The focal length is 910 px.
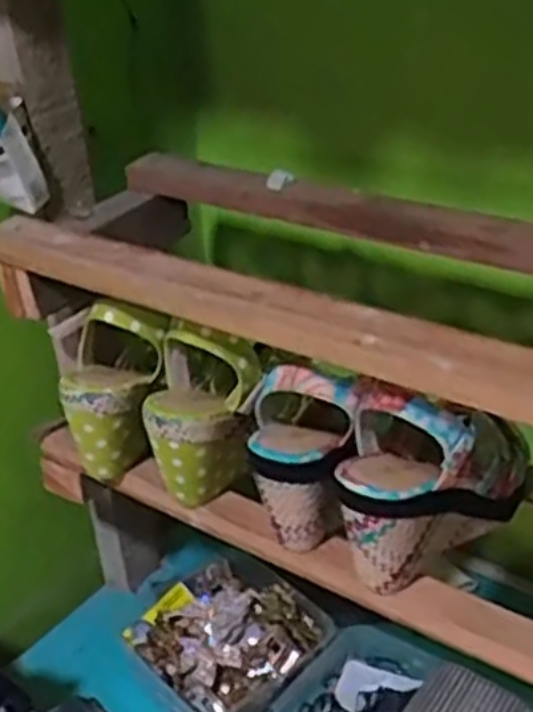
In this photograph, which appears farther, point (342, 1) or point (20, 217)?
point (342, 1)

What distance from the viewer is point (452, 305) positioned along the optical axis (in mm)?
897

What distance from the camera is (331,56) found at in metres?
0.95

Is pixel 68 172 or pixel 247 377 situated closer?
pixel 247 377

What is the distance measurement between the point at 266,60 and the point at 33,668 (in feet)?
2.27

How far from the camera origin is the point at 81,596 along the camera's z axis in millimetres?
980

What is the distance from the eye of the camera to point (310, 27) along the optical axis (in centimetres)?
93.2

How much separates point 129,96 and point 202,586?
495 millimetres

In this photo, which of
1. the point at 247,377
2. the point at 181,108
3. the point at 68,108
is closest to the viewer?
the point at 247,377

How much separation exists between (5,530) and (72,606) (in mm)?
134

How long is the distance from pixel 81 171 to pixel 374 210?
0.26 m

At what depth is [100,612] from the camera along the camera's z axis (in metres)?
0.95

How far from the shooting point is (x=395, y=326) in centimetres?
52.9

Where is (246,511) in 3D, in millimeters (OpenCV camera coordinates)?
(-15, 119, 693)

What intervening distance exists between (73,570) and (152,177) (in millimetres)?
432

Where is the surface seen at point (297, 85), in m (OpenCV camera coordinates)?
(0.034, -0.299, 1.025)

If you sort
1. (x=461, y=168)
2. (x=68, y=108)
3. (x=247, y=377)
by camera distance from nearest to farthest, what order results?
(x=247, y=377), (x=68, y=108), (x=461, y=168)

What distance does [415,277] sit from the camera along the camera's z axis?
88.1 cm

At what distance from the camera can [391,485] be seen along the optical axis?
22.44 inches

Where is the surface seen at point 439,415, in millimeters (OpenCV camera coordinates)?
(107, 37, 564)

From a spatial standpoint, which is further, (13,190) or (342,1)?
(342,1)

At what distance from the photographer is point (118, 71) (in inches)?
35.96

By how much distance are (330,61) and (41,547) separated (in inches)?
23.06
